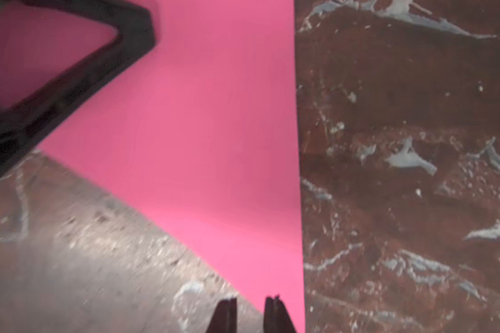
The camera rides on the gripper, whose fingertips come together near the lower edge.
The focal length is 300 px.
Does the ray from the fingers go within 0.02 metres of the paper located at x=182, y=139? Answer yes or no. no
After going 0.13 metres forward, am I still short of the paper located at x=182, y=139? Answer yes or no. no
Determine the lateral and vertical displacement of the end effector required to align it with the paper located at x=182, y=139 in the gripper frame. left by 0.032 metres / up by 0.025 metres
